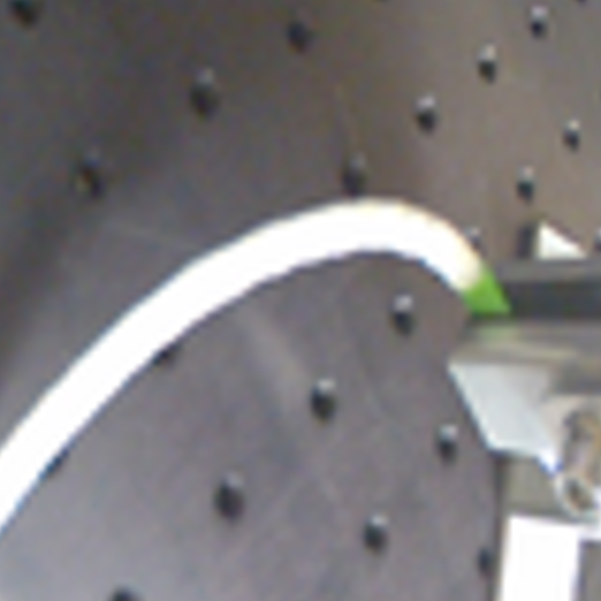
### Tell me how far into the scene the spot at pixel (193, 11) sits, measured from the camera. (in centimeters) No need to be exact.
15 cm

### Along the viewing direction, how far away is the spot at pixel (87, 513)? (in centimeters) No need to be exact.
13 cm

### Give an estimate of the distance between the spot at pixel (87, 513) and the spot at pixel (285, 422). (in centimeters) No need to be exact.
4 cm

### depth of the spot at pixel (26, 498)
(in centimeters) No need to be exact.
12 cm

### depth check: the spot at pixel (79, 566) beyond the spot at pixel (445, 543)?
no

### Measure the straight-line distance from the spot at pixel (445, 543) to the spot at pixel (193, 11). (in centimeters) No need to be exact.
10 cm

